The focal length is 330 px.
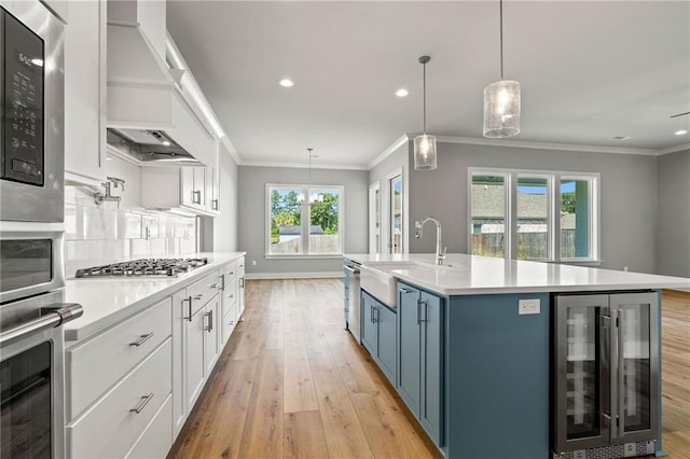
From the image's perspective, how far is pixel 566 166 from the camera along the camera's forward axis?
6.14 m

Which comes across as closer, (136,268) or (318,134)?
(136,268)

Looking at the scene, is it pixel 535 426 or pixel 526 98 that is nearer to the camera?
pixel 535 426

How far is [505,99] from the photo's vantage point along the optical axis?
215cm

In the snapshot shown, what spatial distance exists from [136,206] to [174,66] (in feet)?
4.25

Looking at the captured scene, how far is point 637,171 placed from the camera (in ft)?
21.1

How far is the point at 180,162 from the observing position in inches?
99.3

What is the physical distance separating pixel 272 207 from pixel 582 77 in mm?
6226

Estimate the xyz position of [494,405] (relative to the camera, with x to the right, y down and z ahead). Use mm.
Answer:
(706, 834, 1551)

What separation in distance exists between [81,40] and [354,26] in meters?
1.94

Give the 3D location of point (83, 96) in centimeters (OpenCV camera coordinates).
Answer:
(-101, -52, 127)

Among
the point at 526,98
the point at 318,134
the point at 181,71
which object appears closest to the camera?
the point at 181,71

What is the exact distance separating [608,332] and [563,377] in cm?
33

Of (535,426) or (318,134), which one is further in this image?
(318,134)

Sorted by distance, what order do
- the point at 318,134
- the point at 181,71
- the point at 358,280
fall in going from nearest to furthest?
the point at 181,71
the point at 358,280
the point at 318,134

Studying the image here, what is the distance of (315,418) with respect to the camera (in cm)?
204

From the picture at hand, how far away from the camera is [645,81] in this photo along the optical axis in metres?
3.60

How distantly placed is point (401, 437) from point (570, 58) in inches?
140

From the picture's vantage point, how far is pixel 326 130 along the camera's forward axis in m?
5.32

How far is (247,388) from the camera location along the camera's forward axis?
2432mm

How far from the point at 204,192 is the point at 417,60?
2670 millimetres

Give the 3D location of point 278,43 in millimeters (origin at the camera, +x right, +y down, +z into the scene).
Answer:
(-571, -1602, 2824)

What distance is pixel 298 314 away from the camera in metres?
4.59
